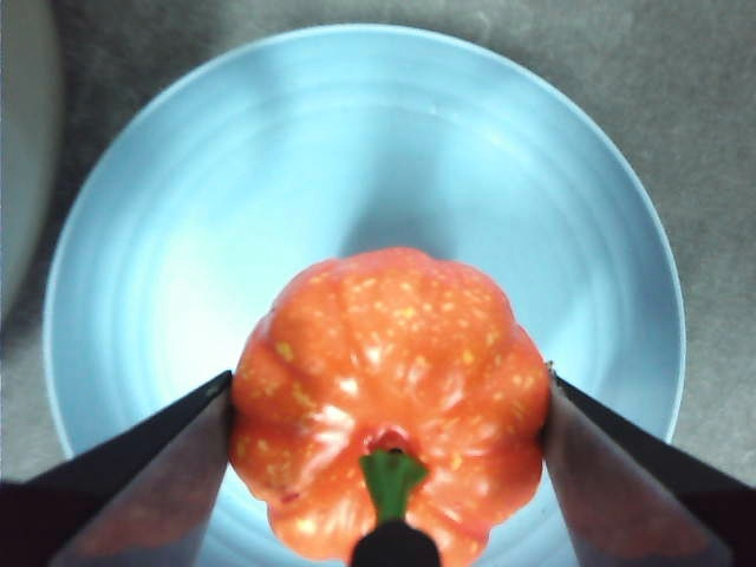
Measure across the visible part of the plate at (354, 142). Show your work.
Real size ≈ 18.7 cm
Opposite edges: (61, 243), (660, 227)
Apparent size = √((660 - 61)² + (243 - 227)²) = 599 px
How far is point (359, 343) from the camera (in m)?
0.104
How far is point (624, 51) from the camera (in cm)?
18.5
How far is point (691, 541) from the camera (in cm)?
7.6
